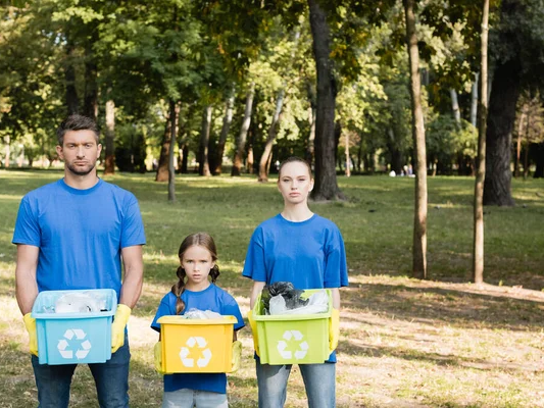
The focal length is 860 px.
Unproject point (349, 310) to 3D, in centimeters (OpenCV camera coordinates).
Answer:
(91, 124, 1008)

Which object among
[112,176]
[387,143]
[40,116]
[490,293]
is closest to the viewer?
[490,293]

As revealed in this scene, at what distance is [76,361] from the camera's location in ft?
12.0

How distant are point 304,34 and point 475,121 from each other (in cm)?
2609

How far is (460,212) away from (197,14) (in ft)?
41.6

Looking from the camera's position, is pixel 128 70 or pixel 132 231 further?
pixel 128 70

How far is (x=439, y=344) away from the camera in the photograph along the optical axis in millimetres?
8261

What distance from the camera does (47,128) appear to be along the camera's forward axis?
55918 millimetres

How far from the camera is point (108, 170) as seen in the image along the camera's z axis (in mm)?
47152

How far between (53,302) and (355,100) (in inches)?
1474

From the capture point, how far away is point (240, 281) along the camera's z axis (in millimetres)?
12197

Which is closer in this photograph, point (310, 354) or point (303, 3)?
point (310, 354)

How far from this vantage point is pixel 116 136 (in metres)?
66.2

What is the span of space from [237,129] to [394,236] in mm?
47757

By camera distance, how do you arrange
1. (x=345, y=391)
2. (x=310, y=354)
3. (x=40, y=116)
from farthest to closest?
(x=40, y=116) > (x=345, y=391) > (x=310, y=354)

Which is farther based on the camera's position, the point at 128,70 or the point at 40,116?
the point at 40,116

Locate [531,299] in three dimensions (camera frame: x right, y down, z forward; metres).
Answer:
(3.29, 1.21, 10.94)

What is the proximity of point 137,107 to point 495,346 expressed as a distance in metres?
24.5

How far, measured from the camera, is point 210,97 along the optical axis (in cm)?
1348

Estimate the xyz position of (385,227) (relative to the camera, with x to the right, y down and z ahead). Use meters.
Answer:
(2.62, 0.55, 19.96)

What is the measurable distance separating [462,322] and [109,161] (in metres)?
38.9

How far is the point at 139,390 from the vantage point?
6370 mm

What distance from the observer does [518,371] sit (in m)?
7.15
